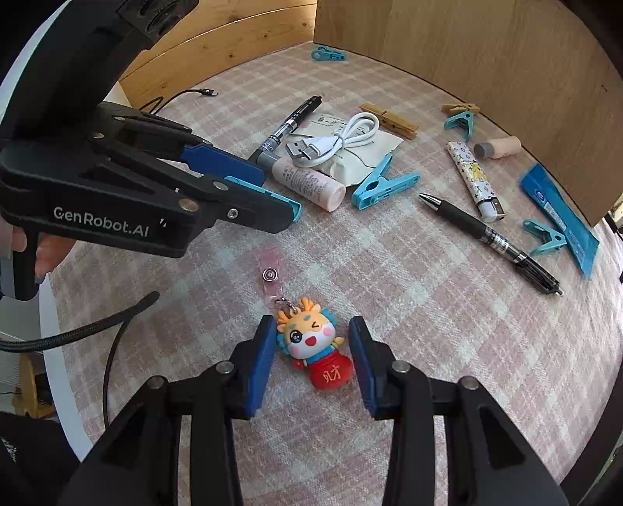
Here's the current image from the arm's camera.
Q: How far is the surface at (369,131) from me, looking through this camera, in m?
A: 0.162 m
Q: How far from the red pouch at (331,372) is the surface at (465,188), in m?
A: 0.167 m
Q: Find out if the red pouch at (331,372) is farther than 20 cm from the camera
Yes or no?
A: No
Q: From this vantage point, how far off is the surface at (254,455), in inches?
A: 4.0 in
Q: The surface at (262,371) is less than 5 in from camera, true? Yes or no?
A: Yes
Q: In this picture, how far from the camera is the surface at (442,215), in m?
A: 0.145 m
